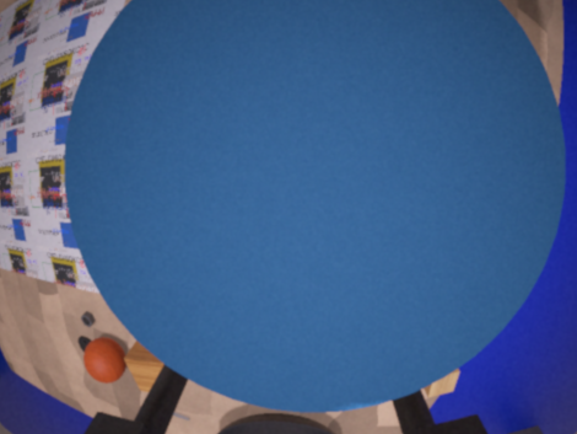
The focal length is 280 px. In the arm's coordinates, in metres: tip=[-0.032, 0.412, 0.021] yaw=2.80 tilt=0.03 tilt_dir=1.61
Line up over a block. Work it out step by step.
Block: at (442, 385)
Where the gripper would land: (291, 266)
Gap right in the image ≈ 0.131 m
Gap up in the image ≈ -0.120 m
Image right, in the arm's axes = (cos(yaw), sin(yaw)) = (cos(2.80), sin(2.80)) = (-0.942, 0.335)
Image up, in the arm's axes = (-sin(yaw), cos(yaw)) = (-0.335, -0.942)
Move = gap right × image right + gap up × image up = 0.131 × (-0.942, 0.335) + (-0.120) × (-0.335, -0.942) = (-0.083, 0.157) m
Target = tip + move = (-0.032, 0.412) + (-0.083, 0.157) = (-0.115, 0.569) m
Length of the move = √((-0.083)² + 0.157²) = 0.178 m
Lined up already (within 0.02 m)? 0.178 ≥ 0.02, so no
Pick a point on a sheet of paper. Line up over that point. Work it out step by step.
Sheet of paper: at (39, 142)
Where the gripper would land: (291, 266)
Gap right in the image ≈ -0.207 m
Gap up in the image ≈ 0.119 m
Image right, in the arm's axes = (cos(yaw), sin(yaw)) = (cos(2.80), sin(2.80)) = (-0.942, 0.335)
Image up, in the arm's axes = (-sin(yaw), cos(yaw)) = (-0.335, -0.942)
Move = gap right × image right + gap up × image up = -0.207 × (-0.942, 0.335) + 0.119 × (-0.335, -0.942) = (0.155, -0.181) m
Target = tip + move = (-0.032, 0.412) + (0.155, -0.181) = (0.123, 0.231) m
Length of the move = √(0.155² + (-0.181)²) = 0.238 m
Lined up already (within 0.02 m)? 0.238 ≥ 0.02, so no
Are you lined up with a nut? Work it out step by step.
Nut: at (87, 319)
Where the gripper would land: (291, 266)
Gap right in the image ≈ -0.193 m
Gap up in the image ≈ -0.043 m
Image right, in the arm's axes = (cos(yaw), sin(yaw)) = (cos(2.80), sin(2.80)) = (-0.942, 0.335)
Image up, in the arm's axes = (-sin(yaw), cos(yaw)) = (-0.335, -0.942)
Move = gap right × image right + gap up × image up = -0.193 × (-0.942, 0.335) + (-0.043) × (-0.335, -0.942) = (0.196, -0.024) m
Target = tip + move = (-0.032, 0.412) + (0.196, -0.024) = (0.164, 0.388) m
Length of the move = √(0.196² + (-0.024)²) = 0.197 m
Lined up (within 0.02 m)? 0.197 ≥ 0.02, so no
